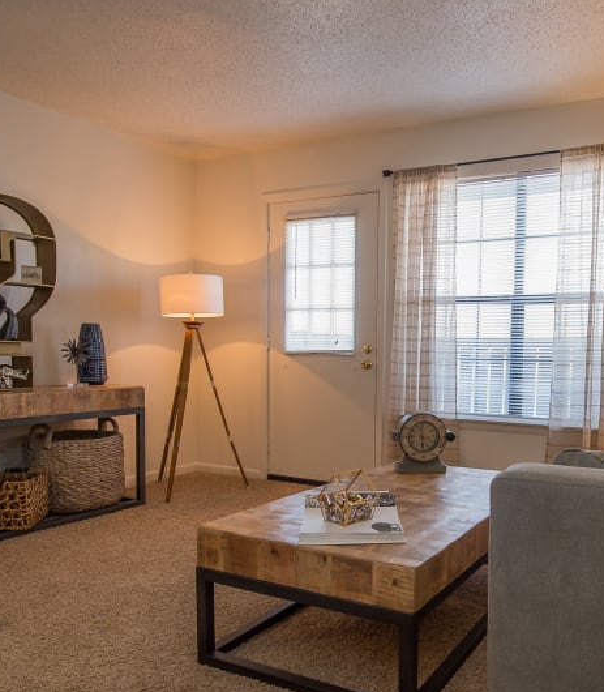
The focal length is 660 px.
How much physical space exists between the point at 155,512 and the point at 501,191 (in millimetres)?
2960

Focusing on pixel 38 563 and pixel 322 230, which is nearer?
pixel 38 563

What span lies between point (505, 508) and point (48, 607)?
6.69ft

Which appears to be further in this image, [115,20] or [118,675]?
[115,20]

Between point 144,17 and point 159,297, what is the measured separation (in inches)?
91.1

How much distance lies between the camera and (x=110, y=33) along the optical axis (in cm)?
330

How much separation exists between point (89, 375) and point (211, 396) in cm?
136

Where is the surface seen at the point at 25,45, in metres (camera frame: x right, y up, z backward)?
(-1.35, 1.47, -3.47)

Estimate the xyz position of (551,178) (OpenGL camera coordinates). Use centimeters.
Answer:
(152, 102, -405)

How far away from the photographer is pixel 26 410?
364cm

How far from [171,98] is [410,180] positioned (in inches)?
62.3

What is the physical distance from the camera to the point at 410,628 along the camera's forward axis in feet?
5.56

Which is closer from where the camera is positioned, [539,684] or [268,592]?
[539,684]

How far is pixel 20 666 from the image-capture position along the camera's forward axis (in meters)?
2.08

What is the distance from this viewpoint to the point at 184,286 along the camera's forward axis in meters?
4.46

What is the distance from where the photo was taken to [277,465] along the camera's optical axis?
16.6 feet

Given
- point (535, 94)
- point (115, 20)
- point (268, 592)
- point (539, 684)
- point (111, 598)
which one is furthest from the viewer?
point (535, 94)

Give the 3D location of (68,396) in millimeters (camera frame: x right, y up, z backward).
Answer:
(-1345, -297, -3875)

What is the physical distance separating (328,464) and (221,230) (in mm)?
2041

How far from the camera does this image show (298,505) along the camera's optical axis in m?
2.37

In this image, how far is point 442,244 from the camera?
14.2ft

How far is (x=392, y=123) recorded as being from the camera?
4.51 metres

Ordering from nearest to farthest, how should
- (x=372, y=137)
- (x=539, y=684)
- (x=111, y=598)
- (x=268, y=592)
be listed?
(x=539, y=684)
(x=268, y=592)
(x=111, y=598)
(x=372, y=137)
